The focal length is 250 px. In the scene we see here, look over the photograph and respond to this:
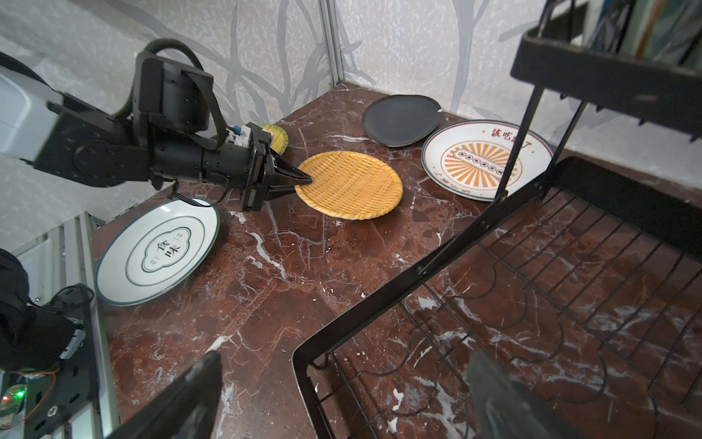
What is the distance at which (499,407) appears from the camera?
75 millimetres

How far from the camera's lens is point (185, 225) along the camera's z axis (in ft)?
1.489

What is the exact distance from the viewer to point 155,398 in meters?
0.070

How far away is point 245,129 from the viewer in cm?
35.8

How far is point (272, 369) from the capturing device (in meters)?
0.285

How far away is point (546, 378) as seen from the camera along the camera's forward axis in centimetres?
24.0

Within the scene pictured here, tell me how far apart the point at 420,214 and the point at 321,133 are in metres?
0.316

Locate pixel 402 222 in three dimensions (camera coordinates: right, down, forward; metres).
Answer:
(0.093, 0.002, 0.383)

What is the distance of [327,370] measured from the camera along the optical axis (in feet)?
0.900

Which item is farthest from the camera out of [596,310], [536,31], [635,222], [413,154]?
[413,154]

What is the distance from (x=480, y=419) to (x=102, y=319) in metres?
0.495

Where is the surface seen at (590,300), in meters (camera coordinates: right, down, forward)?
(0.277, 0.083, 0.274)

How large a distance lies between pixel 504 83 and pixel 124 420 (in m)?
0.746

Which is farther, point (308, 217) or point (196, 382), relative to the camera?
point (308, 217)

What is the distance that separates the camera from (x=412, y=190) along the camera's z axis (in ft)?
1.382

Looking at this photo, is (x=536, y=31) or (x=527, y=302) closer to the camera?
(x=536, y=31)

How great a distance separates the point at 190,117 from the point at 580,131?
0.601 meters
